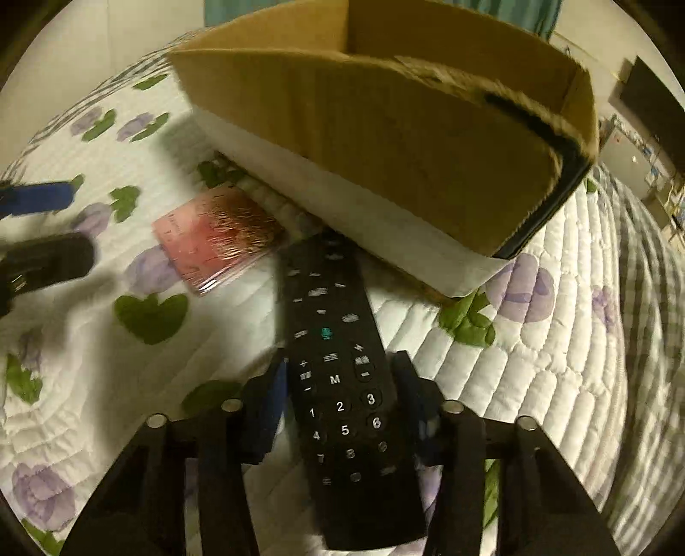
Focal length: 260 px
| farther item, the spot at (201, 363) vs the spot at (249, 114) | the spot at (201, 363) |
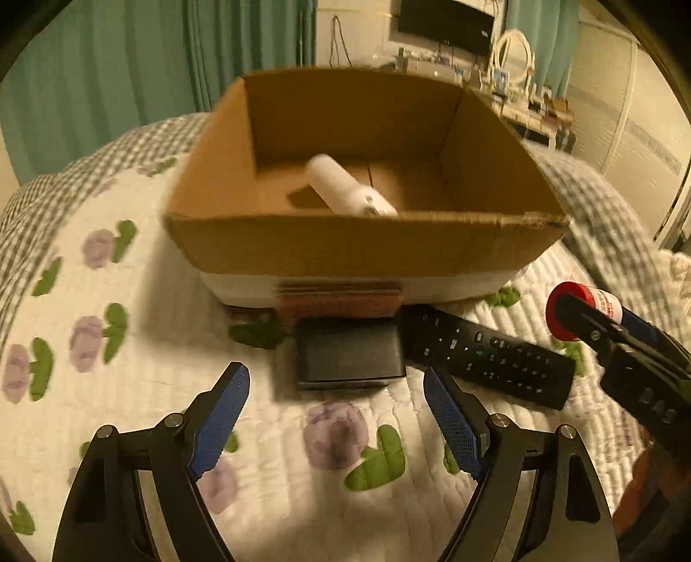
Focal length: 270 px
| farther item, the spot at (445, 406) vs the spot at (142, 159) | the spot at (142, 159) |
